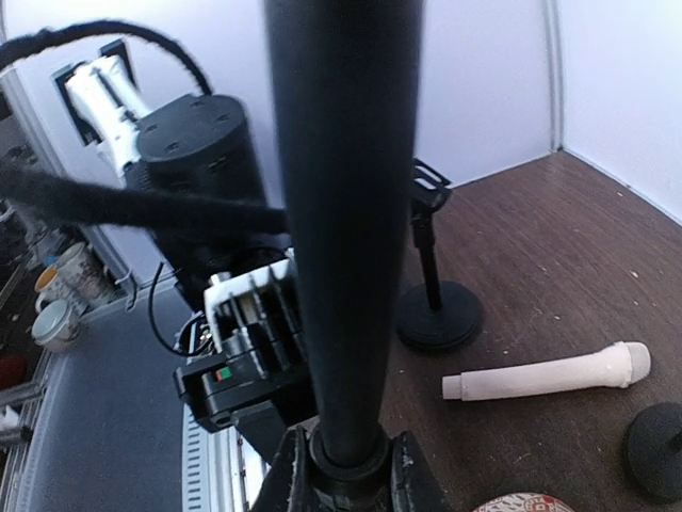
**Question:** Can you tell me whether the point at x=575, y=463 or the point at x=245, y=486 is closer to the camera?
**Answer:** The point at x=575, y=463.

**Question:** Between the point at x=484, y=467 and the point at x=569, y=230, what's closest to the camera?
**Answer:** The point at x=484, y=467.

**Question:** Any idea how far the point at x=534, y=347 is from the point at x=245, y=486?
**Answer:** 367 mm.

